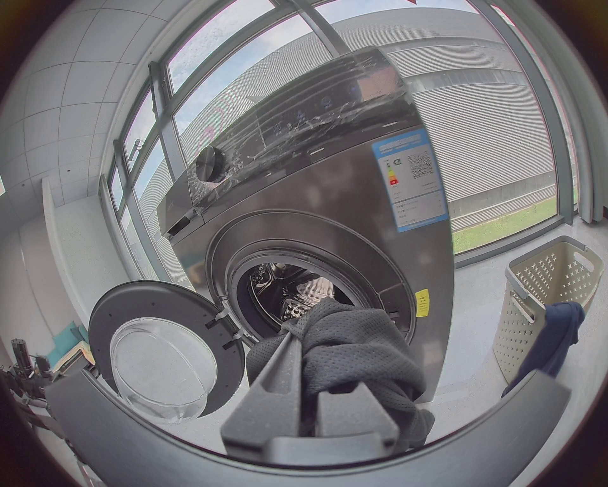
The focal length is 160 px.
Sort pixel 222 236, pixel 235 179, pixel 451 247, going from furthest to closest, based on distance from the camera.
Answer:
pixel 222 236 → pixel 235 179 → pixel 451 247

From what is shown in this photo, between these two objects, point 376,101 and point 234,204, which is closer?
point 376,101

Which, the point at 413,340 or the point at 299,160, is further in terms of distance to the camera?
the point at 413,340

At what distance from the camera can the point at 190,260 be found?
36.4 centimetres

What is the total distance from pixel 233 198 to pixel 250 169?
5.9 centimetres

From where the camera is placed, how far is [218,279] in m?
0.357

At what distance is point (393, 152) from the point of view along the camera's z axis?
155 millimetres

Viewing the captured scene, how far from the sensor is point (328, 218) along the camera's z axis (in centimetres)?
21.1

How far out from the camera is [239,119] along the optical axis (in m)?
0.198

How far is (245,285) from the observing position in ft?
1.263

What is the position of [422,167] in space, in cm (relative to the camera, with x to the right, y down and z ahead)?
(13.2, -8.4, 15.0)

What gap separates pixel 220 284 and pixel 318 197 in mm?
312

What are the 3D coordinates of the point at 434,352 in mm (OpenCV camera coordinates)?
(253, 214, 229)

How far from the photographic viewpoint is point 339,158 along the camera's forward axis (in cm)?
17.6

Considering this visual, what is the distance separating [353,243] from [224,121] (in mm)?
1322

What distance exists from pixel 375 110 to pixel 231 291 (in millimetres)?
408

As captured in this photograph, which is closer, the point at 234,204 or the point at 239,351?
the point at 234,204

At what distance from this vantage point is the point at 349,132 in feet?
0.527

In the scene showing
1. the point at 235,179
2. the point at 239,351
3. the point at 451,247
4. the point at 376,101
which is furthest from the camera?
the point at 239,351

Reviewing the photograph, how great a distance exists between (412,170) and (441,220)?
0.070 metres

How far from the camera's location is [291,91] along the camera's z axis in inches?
6.35

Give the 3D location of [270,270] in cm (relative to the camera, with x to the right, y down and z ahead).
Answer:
(-14.0, 11.4, 67.1)

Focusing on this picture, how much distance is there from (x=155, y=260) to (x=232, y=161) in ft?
8.547
